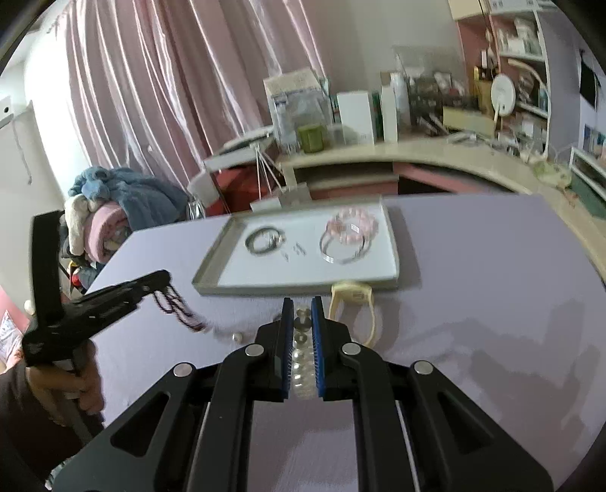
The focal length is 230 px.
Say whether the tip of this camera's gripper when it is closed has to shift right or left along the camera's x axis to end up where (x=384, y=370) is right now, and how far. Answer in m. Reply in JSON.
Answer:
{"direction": "right", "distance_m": 0.024}

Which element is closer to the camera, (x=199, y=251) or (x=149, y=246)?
(x=199, y=251)

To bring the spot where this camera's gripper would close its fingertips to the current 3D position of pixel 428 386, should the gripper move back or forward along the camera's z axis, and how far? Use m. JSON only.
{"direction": "back", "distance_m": 0.078}

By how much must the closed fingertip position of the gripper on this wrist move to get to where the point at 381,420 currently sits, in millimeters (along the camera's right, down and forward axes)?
(18, 6, -86)

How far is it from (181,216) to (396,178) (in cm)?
111.1

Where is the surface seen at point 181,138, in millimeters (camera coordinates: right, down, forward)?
(-618, -548, 987)

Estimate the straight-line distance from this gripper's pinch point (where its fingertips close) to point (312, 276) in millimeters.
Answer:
189

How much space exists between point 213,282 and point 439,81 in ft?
3.56

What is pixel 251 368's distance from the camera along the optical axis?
6.8 centimetres

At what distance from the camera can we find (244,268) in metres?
0.36

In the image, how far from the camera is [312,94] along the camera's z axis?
2.189ft

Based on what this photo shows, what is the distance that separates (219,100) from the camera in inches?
35.66

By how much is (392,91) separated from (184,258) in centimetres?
75.4

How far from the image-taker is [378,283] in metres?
0.26

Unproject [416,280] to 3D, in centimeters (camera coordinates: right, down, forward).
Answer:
(14.4, 4.4, 26.9)

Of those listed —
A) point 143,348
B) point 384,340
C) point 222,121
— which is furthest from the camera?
point 222,121

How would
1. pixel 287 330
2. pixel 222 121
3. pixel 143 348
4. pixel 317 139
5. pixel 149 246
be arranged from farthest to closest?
pixel 222 121 → pixel 317 139 → pixel 149 246 → pixel 143 348 → pixel 287 330

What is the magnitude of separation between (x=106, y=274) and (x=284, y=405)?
0.61 metres

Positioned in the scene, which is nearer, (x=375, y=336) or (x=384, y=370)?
(x=384, y=370)

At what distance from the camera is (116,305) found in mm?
124

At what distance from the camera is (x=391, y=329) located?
230 millimetres

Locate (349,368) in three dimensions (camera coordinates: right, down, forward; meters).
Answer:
(0.016, 0.041, 0.069)

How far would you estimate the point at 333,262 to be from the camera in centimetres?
32.9

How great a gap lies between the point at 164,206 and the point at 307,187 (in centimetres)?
80.6

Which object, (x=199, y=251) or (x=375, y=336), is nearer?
(x=375, y=336)

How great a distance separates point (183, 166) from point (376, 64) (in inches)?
42.44

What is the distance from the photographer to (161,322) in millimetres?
312
